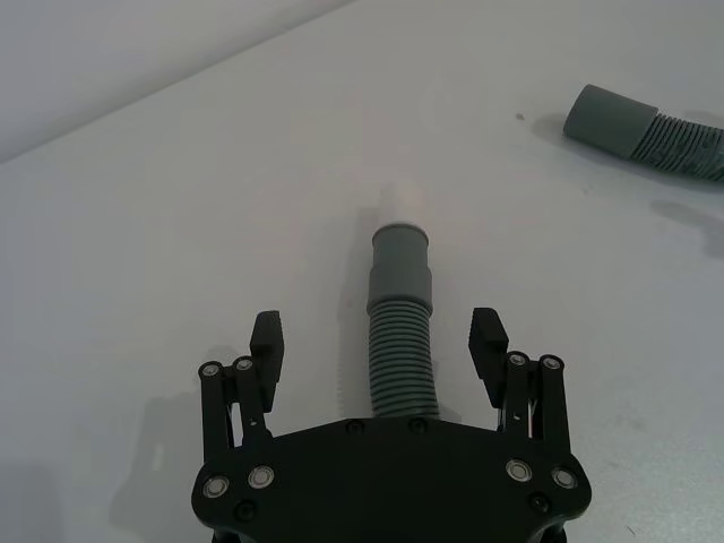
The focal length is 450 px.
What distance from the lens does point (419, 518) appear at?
8.3 cm

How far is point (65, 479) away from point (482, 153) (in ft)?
0.802

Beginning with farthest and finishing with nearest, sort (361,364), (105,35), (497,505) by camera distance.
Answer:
1. (105,35)
2. (361,364)
3. (497,505)

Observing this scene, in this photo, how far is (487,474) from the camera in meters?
0.093

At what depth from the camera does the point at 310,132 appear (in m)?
0.266

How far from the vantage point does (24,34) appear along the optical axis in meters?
0.250

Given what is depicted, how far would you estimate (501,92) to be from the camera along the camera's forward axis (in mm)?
284

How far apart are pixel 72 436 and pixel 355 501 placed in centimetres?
14.1

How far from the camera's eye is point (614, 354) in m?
0.187

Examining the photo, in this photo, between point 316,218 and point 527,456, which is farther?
point 316,218

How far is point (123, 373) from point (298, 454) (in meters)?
0.127

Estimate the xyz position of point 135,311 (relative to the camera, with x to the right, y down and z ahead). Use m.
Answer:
(-0.106, 0.018, 0.207)

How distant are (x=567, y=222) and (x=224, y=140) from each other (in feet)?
0.656

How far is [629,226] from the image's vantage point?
22.7 centimetres

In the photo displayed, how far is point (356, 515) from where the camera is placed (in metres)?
0.084

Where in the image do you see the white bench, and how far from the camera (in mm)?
[171,226], 235 mm

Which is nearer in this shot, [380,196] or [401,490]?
[401,490]

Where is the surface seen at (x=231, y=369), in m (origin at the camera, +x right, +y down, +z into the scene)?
(-0.043, 0.032, 0.146)
